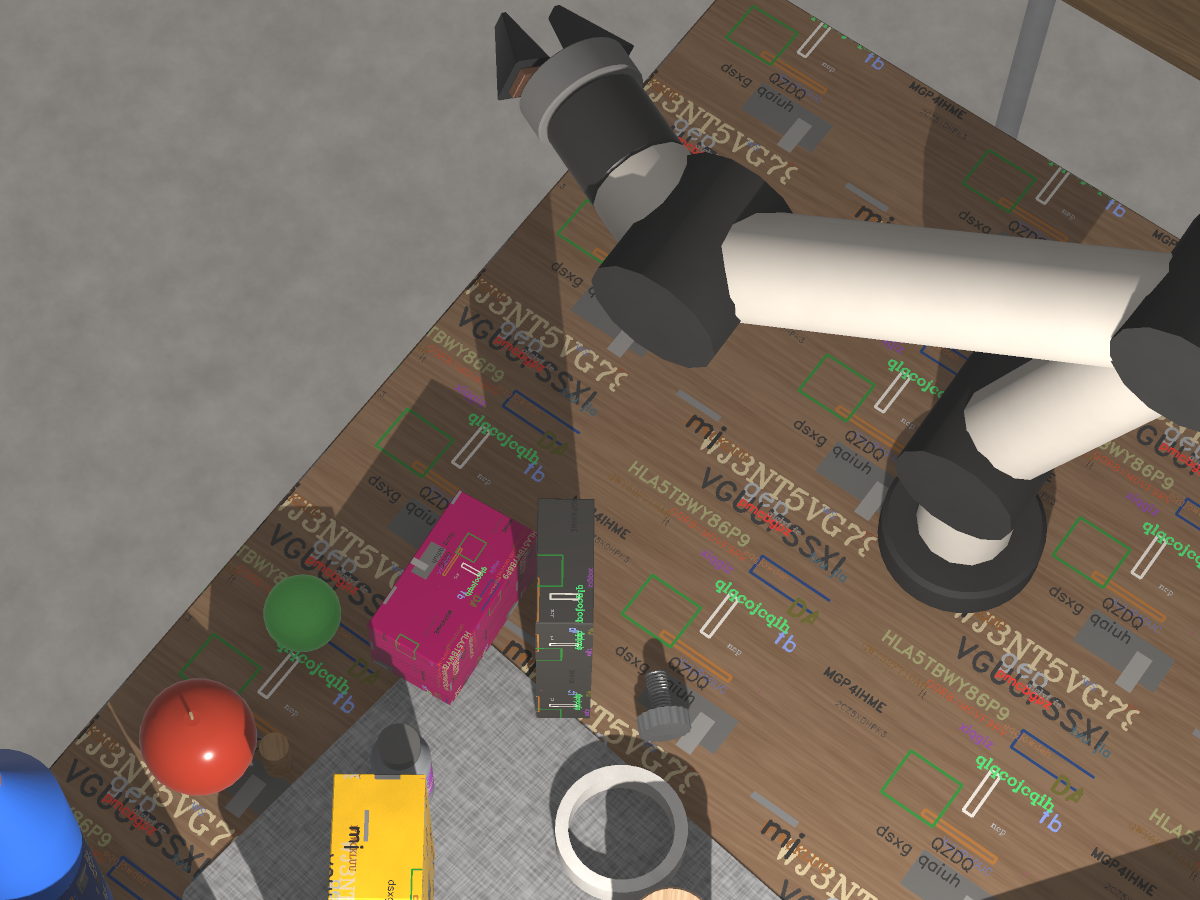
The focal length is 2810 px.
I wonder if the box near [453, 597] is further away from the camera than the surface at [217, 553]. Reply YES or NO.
NO.
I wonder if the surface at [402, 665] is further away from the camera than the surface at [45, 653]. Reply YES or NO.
NO.
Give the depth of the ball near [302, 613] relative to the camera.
6.7 feet.
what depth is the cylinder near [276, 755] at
6.6 feet.
